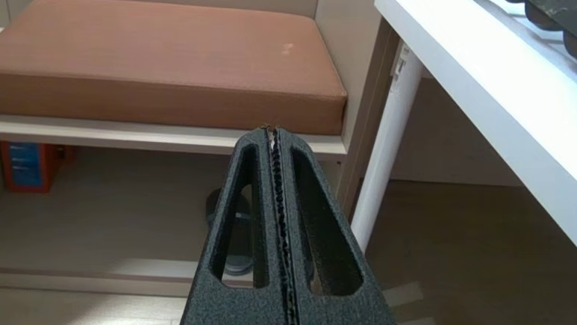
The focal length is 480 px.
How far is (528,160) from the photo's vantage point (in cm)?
37.5

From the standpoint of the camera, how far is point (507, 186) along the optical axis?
1.60 meters

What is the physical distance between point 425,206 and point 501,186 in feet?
1.01

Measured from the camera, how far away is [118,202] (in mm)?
1156

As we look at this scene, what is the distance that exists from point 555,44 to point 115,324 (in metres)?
0.90

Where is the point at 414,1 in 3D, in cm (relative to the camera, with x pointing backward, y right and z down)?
(-64.4, 16.0, -20.7)

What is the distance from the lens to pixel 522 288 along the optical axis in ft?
4.09

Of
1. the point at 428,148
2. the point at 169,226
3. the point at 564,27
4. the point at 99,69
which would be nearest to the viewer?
the point at 564,27

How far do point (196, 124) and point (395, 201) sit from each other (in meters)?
0.78

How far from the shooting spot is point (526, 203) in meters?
1.56

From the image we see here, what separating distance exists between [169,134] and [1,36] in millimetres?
388

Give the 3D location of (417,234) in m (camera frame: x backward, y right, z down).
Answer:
(-1.349, 0.344, 0.197)

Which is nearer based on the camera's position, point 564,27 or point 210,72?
point 564,27

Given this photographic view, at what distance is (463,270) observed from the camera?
126.6 cm

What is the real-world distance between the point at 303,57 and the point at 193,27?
0.829 ft

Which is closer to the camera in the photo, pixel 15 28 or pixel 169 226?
pixel 15 28

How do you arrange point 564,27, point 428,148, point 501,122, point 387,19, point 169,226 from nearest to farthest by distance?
point 501,122, point 564,27, point 387,19, point 169,226, point 428,148

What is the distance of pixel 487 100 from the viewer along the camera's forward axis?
0.43 m

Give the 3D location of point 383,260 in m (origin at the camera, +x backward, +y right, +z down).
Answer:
(-1.247, 0.235, 0.250)

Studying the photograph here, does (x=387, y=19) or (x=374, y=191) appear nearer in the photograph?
(x=387, y=19)

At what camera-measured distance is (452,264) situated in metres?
1.28

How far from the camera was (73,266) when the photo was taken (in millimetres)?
991

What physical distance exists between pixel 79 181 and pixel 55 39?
438mm
